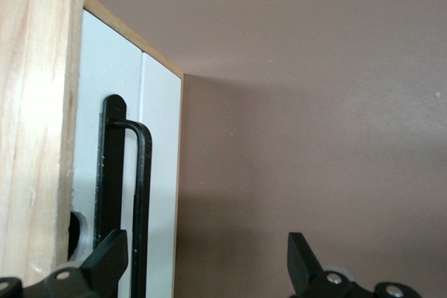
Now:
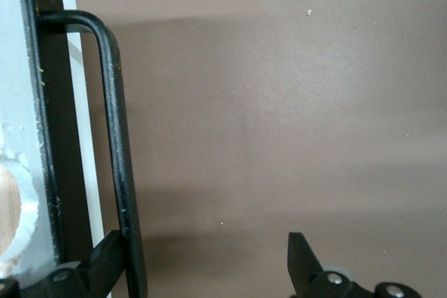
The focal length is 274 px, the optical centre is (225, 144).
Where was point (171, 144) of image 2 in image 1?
[295, 193]
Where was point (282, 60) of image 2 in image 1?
[405, 134]
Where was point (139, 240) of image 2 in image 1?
moved
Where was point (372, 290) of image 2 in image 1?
on the gripper
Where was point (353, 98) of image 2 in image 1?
out of view
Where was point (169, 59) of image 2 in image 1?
[302, 123]
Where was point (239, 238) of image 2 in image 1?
hidden
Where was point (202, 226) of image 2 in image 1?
hidden
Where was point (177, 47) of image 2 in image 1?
[310, 114]
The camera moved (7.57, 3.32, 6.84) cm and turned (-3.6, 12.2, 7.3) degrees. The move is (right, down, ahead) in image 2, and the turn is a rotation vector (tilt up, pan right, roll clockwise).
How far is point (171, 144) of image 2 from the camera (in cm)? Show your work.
Match in image 1: (295, 193)
Lens distortion: small
Without the rotation = (295, 193) rotated by (3.6, -12.2, -7.3) degrees = (239, 169)
Parallax in x = 239 - 171 = 68 px
Pixels from centre = 239 - 225 = 14 px
Depth = (focal length * move right - pixels from centre * move ahead) / parallax = (274 * 7.57 - 14 * 6.84) / 68 = (2074.18 - 95.76) / 68 = 1978.42 / 68 = 29.1 cm
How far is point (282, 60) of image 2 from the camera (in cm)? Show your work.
Match in image 1: (405, 134)
Lens distortion: small
Without the rotation = (405, 134) rotated by (3.6, -12.2, -7.3) degrees = (328, 101)
Parallax in x = 328 - 282 = 46 px
Pixels from centre = 328 - 225 = 103 px
Depth = (focal length * move right - pixels from centre * move ahead) / parallax = (274 * 7.57 - 103 * 6.84) / 46 = (2074.18 - 704.52) / 46 = 1369.66 / 46 = 29.8 cm
